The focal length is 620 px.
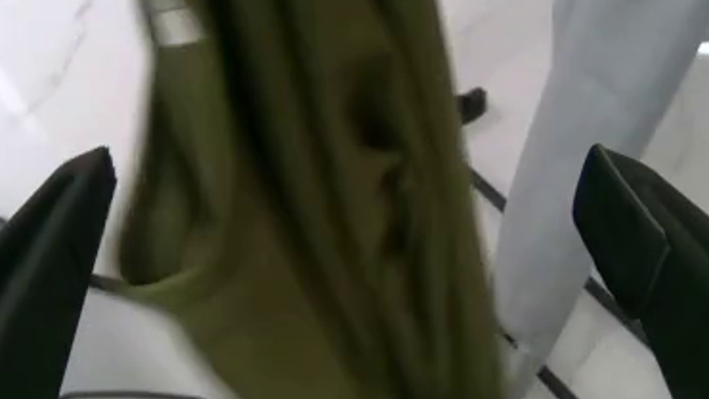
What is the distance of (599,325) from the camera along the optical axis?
0.86 metres

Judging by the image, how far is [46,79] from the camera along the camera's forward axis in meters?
1.12

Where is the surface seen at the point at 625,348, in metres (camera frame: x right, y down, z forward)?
(0.353, 0.195, 0.850)

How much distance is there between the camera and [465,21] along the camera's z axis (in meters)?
1.16

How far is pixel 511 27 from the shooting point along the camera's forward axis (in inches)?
45.27

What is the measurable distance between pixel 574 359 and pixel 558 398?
5.6 centimetres

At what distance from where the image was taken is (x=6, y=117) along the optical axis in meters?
1.07

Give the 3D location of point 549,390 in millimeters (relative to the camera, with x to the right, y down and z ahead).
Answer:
(247, 245, 824)

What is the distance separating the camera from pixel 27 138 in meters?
1.05

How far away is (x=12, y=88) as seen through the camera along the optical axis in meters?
1.11

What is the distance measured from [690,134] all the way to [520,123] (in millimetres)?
259

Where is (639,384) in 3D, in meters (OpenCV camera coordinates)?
(0.361, 0.237, 0.829)

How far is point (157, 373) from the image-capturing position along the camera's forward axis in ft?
2.75

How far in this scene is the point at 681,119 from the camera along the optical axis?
3.383 feet
